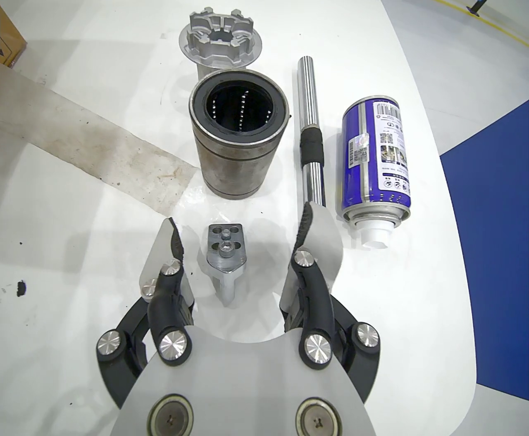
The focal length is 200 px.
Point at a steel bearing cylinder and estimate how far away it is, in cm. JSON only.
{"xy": [238, 134], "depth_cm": 9.8}
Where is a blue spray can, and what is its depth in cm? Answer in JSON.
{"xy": [376, 161], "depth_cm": 12.8}
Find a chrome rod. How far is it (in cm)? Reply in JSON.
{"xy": [311, 129], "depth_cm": 16.2}
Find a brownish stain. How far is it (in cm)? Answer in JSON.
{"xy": [108, 152], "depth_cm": 15.9}
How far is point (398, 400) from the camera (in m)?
0.127
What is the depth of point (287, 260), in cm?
14.9
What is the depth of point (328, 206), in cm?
16.3
